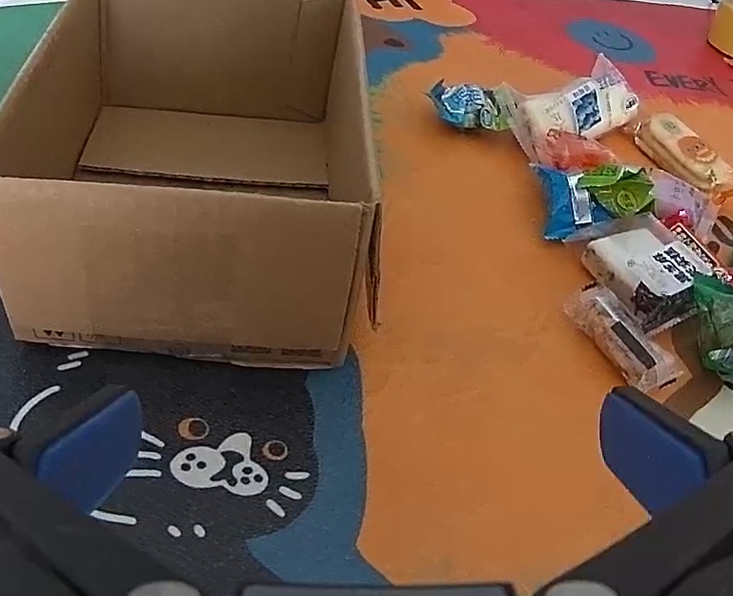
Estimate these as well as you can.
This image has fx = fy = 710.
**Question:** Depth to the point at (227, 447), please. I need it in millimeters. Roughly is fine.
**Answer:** Around 279 millimetres.

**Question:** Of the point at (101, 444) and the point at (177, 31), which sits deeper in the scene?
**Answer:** The more distant is the point at (177, 31).

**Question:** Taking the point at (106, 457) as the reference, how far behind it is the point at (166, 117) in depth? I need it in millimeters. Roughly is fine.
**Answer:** 294 millimetres, approximately.

